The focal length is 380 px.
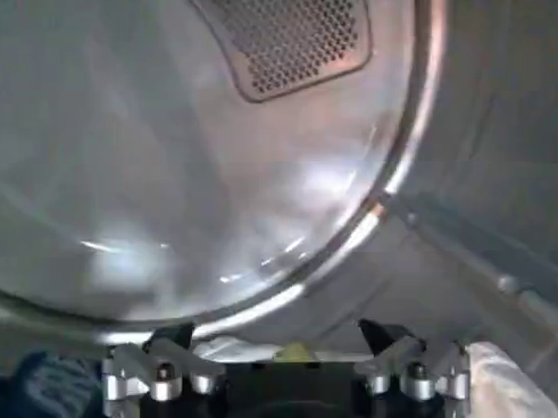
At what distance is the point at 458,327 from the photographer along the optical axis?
35.4 centimetres

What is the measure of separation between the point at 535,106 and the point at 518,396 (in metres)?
0.244

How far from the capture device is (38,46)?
1.214 ft

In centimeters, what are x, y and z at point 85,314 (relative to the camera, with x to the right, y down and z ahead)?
(-25.2, 13.7, 47.0)

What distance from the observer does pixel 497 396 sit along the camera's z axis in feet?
0.967

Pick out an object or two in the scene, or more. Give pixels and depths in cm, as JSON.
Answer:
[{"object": "perforated vent panel", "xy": [290, 40], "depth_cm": 42.0}]

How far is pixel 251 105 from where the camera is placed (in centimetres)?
44.3

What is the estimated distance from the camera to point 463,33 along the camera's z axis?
1.313 ft

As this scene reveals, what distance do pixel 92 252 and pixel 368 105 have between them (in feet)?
1.290

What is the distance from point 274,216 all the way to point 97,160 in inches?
9.08

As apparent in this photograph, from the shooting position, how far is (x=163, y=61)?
16.01 inches

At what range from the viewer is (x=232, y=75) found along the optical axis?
426 mm

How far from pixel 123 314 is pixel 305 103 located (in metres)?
0.359

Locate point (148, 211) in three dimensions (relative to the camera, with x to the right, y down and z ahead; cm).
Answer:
(-16.7, 0.4, 47.0)

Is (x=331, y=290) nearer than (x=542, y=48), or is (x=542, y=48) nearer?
(x=542, y=48)

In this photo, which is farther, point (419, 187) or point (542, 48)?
point (419, 187)

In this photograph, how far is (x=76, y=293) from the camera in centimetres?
46.4

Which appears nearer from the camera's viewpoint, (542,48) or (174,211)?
(542,48)
